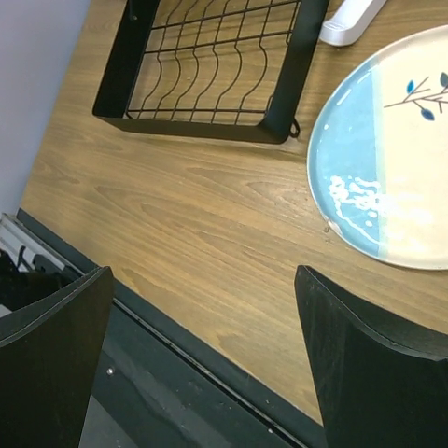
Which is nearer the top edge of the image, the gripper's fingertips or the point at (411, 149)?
The point at (411, 149).

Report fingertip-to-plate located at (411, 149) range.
25.5 cm.

